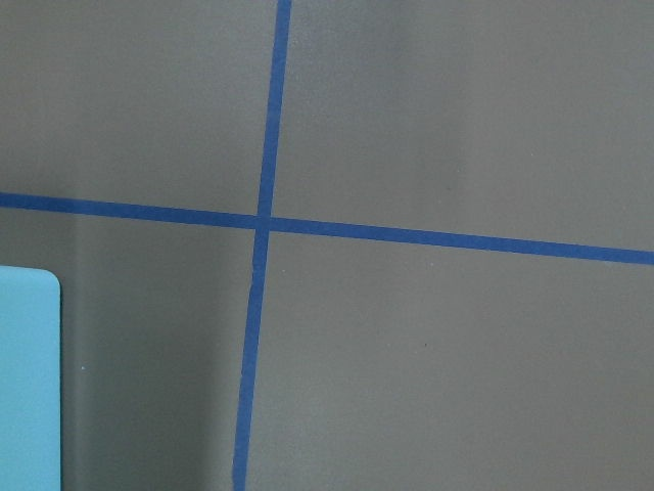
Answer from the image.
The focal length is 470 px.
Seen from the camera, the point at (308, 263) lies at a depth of 13.6 inches.
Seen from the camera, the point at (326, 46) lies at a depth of 13.8 inches.
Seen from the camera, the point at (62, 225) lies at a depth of 13.1 inches.
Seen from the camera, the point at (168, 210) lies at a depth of 13.3 inches.
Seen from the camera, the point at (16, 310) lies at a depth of 12.6 inches.
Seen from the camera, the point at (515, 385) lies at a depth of 14.0 inches.
